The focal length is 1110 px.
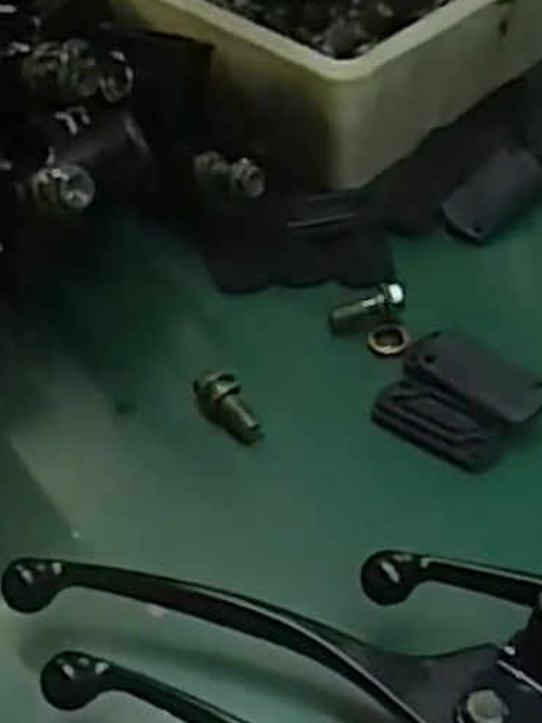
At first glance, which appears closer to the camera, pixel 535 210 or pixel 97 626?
pixel 97 626

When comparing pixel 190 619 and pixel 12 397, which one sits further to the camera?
pixel 12 397

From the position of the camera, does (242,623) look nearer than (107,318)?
Yes

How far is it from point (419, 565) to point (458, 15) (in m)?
0.24

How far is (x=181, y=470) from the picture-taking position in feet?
1.31

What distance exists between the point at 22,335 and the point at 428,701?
0.750ft

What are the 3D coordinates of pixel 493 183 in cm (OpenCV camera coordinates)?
(9.2, -7.2, 47.4)

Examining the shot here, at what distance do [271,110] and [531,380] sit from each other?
0.519 feet

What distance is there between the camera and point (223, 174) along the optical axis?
44.5 centimetres

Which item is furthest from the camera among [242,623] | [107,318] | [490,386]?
[107,318]

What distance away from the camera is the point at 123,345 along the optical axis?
44.2cm

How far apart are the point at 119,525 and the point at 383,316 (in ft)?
0.42

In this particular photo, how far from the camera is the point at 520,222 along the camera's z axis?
1.575ft

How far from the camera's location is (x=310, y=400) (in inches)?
16.34

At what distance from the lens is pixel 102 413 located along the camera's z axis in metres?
0.41

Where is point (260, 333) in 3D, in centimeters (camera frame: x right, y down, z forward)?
(-0.4, -1.0, 44.1)

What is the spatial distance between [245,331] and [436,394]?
0.09 metres

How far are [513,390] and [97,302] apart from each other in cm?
16.9

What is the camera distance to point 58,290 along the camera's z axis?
0.45 meters

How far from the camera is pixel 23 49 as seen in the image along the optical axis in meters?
0.43

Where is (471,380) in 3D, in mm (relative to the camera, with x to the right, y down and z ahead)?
(71, 7, 395)

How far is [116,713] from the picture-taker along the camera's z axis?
0.31 meters

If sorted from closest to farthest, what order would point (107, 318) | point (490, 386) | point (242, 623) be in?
point (242, 623) < point (490, 386) < point (107, 318)
